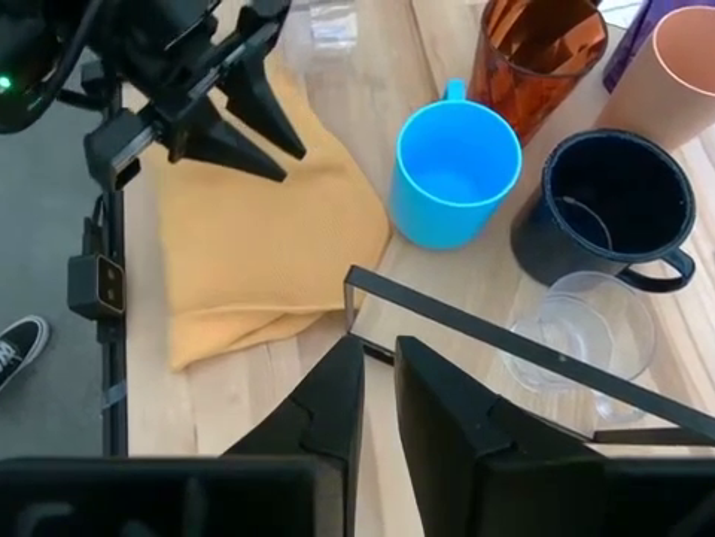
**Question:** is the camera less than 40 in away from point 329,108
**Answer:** Yes

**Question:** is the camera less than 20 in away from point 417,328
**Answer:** Yes

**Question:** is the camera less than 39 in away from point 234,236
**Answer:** Yes

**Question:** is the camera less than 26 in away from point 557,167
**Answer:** Yes

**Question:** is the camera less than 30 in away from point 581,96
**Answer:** Yes

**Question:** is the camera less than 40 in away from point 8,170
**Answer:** No

